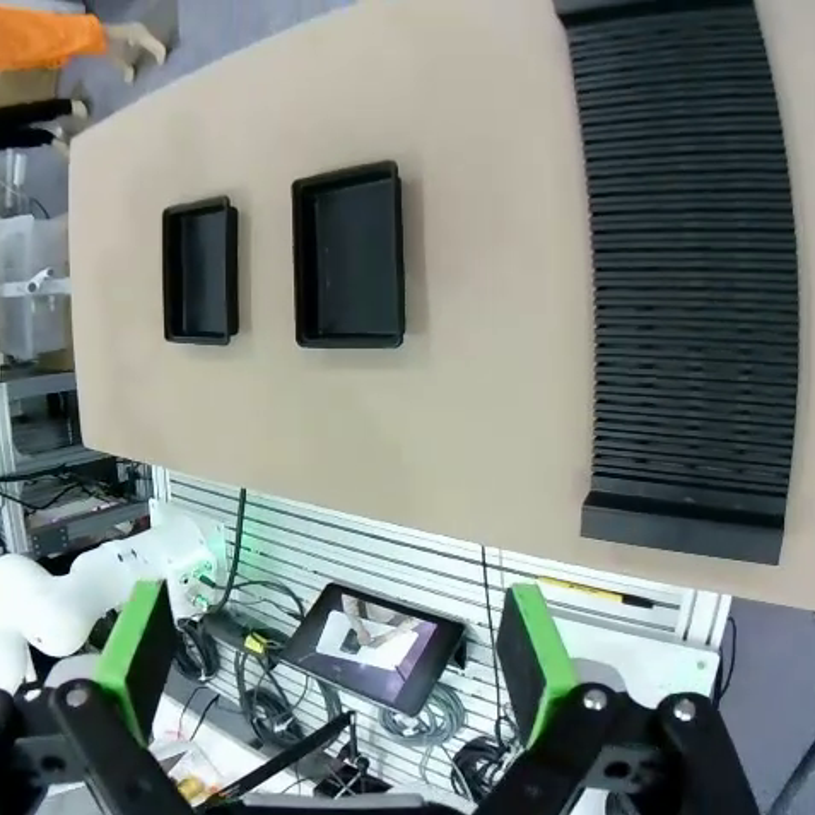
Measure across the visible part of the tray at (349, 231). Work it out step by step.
Actual size ≈ 19.1 cm
Edge pixels: (346, 169), (351, 347)
Apparent size = √((351 - 346)² + (347 - 169)²) = 178 px
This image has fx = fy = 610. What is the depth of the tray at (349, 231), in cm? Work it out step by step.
Distance from the camera = focal length × actual size / apparent size = 610 × 19.1 / 178 = 65.5 cm
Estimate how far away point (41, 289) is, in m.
1.89
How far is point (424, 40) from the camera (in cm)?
54.3
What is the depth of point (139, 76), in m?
2.19
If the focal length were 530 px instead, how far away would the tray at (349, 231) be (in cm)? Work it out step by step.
Distance from the camera = focal length × actual size / apparent size = 530 × 19.1 / 178 = 56.9 cm
